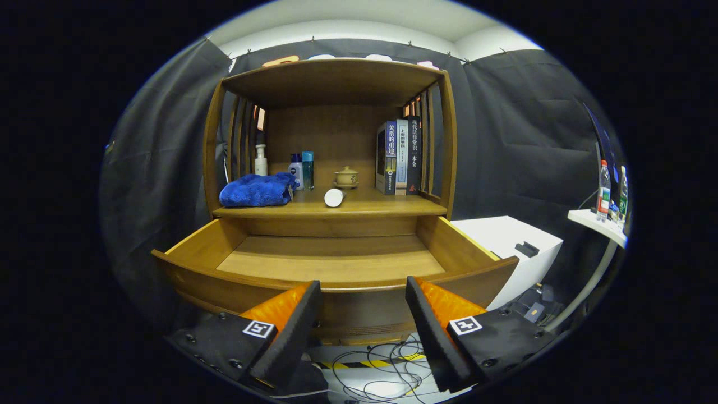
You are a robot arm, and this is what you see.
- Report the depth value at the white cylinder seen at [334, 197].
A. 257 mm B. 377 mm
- B
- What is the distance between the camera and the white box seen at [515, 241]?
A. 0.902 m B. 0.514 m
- B
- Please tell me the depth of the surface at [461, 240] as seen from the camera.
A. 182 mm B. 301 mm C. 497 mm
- B
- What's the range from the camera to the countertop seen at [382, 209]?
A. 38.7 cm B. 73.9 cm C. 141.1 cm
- A
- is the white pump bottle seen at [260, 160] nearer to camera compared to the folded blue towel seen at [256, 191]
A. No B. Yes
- A
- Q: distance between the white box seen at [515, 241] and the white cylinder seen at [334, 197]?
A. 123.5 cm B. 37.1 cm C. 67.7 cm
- C
